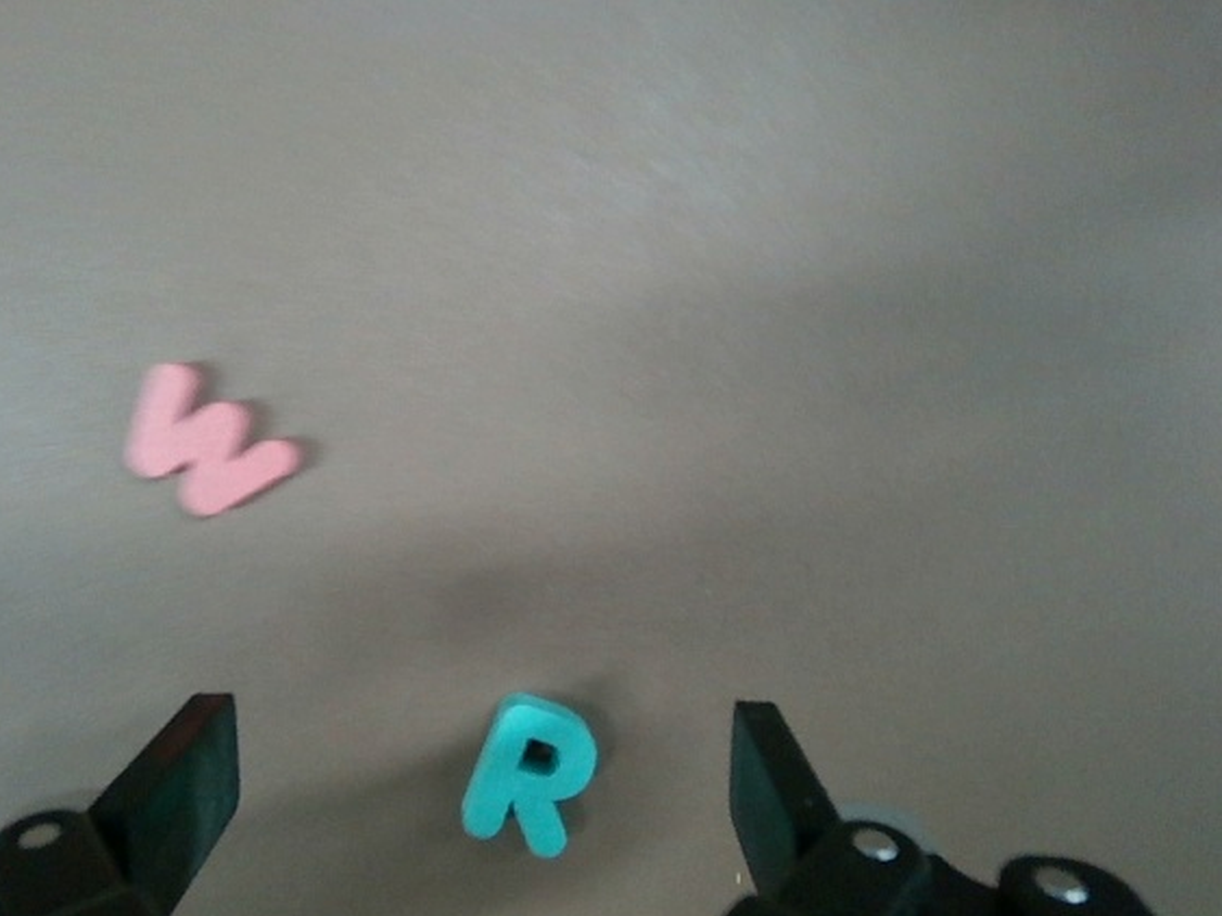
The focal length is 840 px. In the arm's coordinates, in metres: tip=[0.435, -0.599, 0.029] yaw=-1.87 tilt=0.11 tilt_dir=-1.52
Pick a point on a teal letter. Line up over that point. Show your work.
Teal letter: pixel (539, 756)
Spot straight below the gripper: (479, 677)
Gap right in the image ≈ 0.014 m
Gap up in the image ≈ -0.020 m
Image right, in the arm's axes = (cos(yaw), sin(yaw)) = (cos(-1.87), sin(-1.87)) = (-0.295, -0.956)
Image up, in the arm's axes = (-sin(yaw), cos(yaw)) = (0.956, -0.295)
Move = gap right × image right + gap up × image up = 0.014 × (-0.295, -0.956) + (-0.020) × (0.956, -0.295) = (-0.023, -0.007) m
Goal = tip + move = (0.435, -0.599) + (-0.023, -0.007) = (0.412, -0.606) m
Length of the move = √((-0.023)² + (-0.007)²) = 0.024 m
Lined up already (within 0.02 m)? 0.024 ≥ 0.02, so no
